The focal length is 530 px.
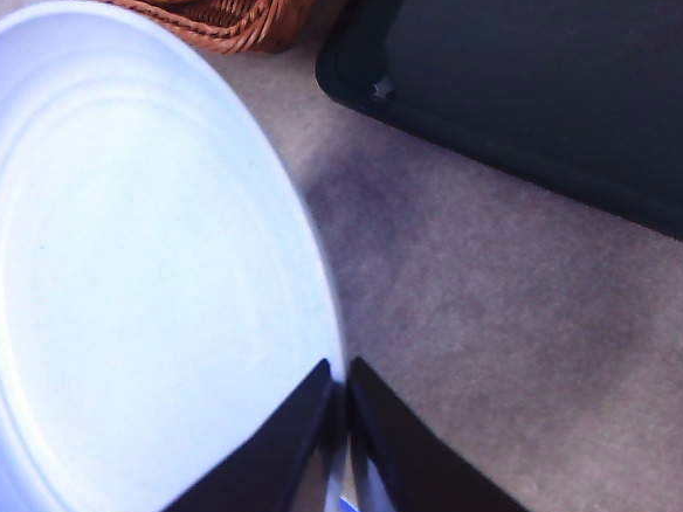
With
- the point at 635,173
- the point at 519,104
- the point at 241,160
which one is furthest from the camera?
the point at 519,104

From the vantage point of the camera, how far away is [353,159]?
315 mm

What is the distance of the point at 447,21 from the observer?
30.5 cm

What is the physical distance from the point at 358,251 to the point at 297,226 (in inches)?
7.45

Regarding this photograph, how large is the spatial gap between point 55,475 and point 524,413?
0.652 feet

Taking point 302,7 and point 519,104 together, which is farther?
point 302,7

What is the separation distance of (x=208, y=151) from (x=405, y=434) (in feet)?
0.309

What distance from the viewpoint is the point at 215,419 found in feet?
0.503

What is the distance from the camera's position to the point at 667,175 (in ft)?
0.796

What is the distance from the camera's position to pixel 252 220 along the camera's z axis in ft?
0.460

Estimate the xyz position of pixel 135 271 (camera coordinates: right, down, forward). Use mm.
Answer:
(-67, 5, 171)

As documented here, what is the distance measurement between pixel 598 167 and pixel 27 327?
0.854 ft

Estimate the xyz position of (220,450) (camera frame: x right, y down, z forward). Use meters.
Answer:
(-0.035, 0.056, 0.152)

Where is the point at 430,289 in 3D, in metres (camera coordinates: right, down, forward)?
(0.048, 0.018, 0.280)

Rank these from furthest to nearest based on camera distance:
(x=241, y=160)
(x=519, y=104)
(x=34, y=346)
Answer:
(x=519, y=104) → (x=34, y=346) → (x=241, y=160)

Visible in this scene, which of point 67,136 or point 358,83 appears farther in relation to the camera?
point 358,83

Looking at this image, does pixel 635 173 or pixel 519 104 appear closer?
pixel 635 173

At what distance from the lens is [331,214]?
313 mm

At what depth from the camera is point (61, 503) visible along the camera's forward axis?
18.8 centimetres

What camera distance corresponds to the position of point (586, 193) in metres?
0.253

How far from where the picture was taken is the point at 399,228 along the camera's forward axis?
0.294 meters

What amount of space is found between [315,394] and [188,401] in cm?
7.4

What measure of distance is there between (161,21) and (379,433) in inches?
12.32
